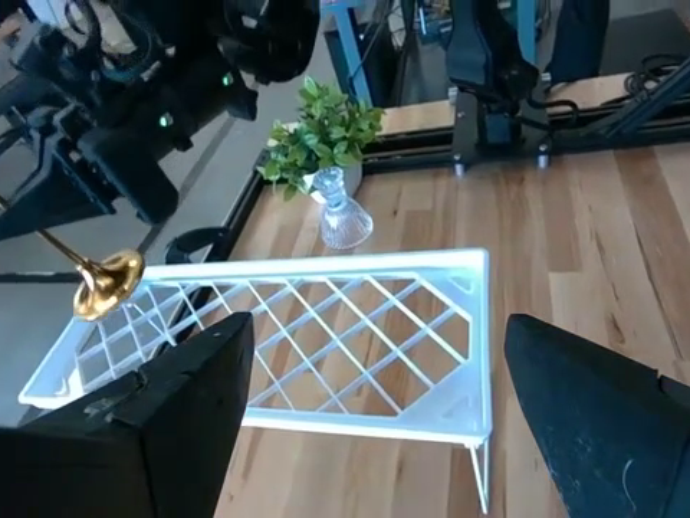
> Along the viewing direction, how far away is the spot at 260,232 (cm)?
About 67.9cm from the camera.
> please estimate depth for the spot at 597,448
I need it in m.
The spot at 597,448 sits about 0.076m away.
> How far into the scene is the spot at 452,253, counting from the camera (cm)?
Depth: 33.2cm.
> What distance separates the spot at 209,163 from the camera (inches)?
That's 111.7in.
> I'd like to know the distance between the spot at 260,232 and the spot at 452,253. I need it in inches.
It's about 15.8in.
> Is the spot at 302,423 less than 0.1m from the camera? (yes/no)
No
